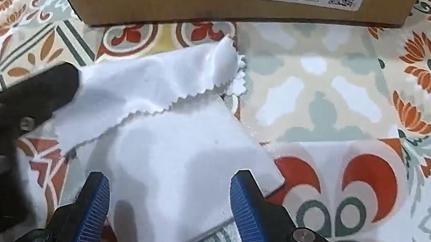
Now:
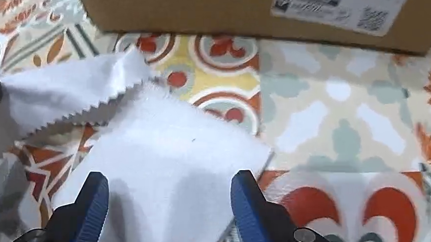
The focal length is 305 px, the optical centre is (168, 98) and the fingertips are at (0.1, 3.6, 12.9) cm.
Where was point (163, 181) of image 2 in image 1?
[157, 168]
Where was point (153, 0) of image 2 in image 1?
out of view
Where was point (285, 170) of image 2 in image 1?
[264, 142]
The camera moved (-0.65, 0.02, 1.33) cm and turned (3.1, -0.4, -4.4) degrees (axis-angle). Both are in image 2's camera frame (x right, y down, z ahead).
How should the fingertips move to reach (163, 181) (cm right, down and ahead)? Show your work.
Same point in image 1: (157, 168)
Lens distortion: too large to triangulate
Depth by eye ≈ 13.2 cm
Right of the camera = (x - centre x) * depth / focal length = (163 - 168) * 13.2 / 305 = -0.2 cm
Down from the camera = (y - centre y) * depth / focal length = (181 - 98) * 13.2 / 305 = 3.6 cm
Offset = (right, down, depth) - fingertips = (-0.2, 3.6, 13.2) - (0.1, 3.6, 12.9) = (-0.3, 0.0, 0.3) cm
Is that point where the fingertips would close? yes
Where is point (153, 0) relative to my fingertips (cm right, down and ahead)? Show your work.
Same point in image 1: out of view, so can't triangulate
Depth by eye ≈ 16.5 cm
Right of the camera ≈ -0.8 cm
Down from the camera ≈ -5.5 cm
Offset = (right, down, depth) - fingertips = (-0.8, -5.5, 16.5) - (0.1, 3.6, 12.9) = (-0.9, -9.1, 3.6) cm
Is that point where the fingertips would close? no
